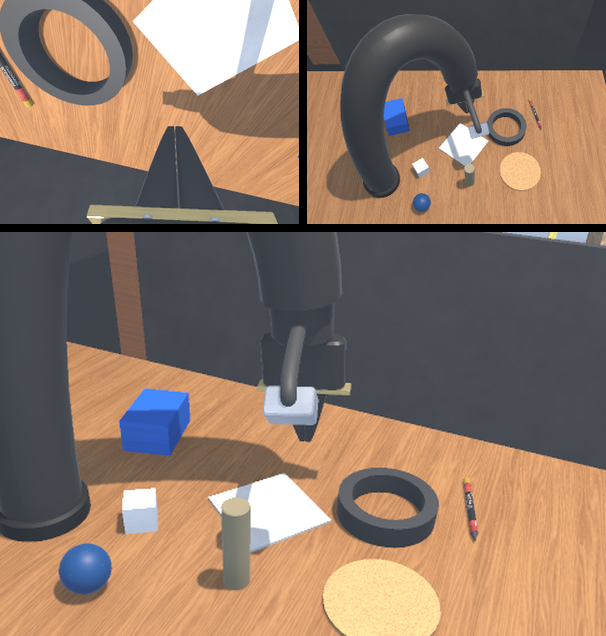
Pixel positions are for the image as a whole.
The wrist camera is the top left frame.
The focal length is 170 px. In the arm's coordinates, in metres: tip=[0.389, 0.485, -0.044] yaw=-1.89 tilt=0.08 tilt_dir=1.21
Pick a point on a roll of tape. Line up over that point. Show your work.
Roll of tape: pixel (34, 54)
Spot straight below the gripper: (176, 94)
Error right in the picture ≈ -0.134 m
Error up in the picture ≈ 0.044 m
Picture right, in the arm's axes = (cos(yaw), sin(yaw)) = (cos(-1.89), sin(-1.89)) = (-0.314, -0.949)
Picture up, in the arm's axes = (-sin(yaw), cos(yaw)) = (0.949, -0.314)
Move = error right · picture right + error up · picture up = -0.134 · (-0.314, -0.949) + 0.044 · (0.949, -0.314) = (0.084, 0.113) m
Target = tip + move = (0.389, 0.485) + (0.084, 0.113) = (0.473, 0.598) m
Length of the move = √(0.084² + 0.113²) = 0.141 m
Lined up to begin with (within 0.02 m)? 0.141 ≥ 0.02, so no
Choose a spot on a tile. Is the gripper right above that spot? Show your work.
Tile: pixel (220, 16)
Spot straight below the gripper: (176, 94)
Error right in the picture ≈ 0.028 m
Error up in the picture ≈ 0.079 m
Picture right, in the arm's axes = (cos(yaw), sin(yaw)) = (cos(-1.89), sin(-1.89)) = (-0.314, -0.949)
Picture up, in the arm's axes = (-sin(yaw), cos(yaw)) = (0.949, -0.314)
Move = error right · picture right + error up · picture up = 0.028 · (-0.314, -0.949) + 0.079 · (0.949, -0.314) = (0.066, -0.051) m
Target = tip + move = (0.389, 0.485) + (0.066, -0.051) = (0.455, 0.434) m
Length of the move = √(0.066² + (-0.051)²) = 0.083 m
Lined up (within 0.02 m)? 0.083 ≥ 0.02, so no
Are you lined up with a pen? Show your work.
Pen: pixel (1, 62)
Spot straight below the gripper: (176, 94)
Error right in the picture ≈ -0.183 m
Error up in the picture ≈ 0.031 m
Picture right, in the arm's axes = (cos(yaw), sin(yaw)) = (cos(-1.89), sin(-1.89)) = (-0.314, -0.949)
Picture up, in the arm's axes = (-sin(yaw), cos(yaw)) = (0.949, -0.314)
Move = error right · picture right + error up · picture up = -0.183 · (-0.314, -0.949) + 0.031 · (0.949, -0.314) = (0.087, 0.164) m
Target = tip + move = (0.389, 0.485) + (0.087, 0.164) = (0.476, 0.649) m
Length of the move = √(0.087² + 0.164²) = 0.186 m
Lined up (within 0.02 m)? 0.186 ≥ 0.02, so no
